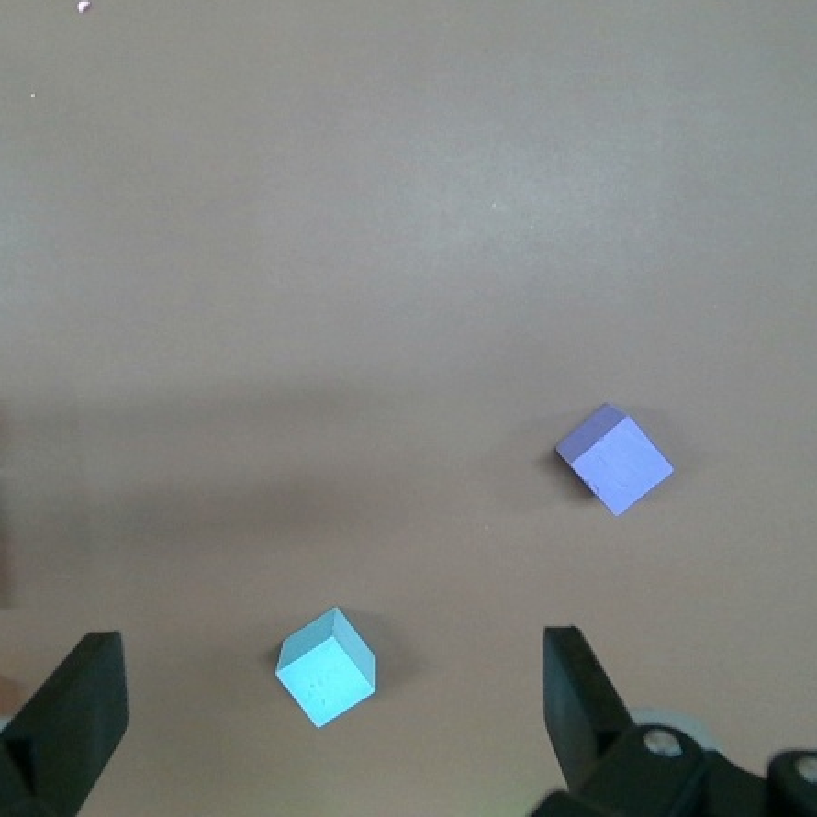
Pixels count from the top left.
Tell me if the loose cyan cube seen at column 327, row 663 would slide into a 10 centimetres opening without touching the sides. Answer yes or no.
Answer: yes
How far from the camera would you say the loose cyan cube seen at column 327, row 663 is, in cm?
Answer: Roughly 59.3 centimetres.
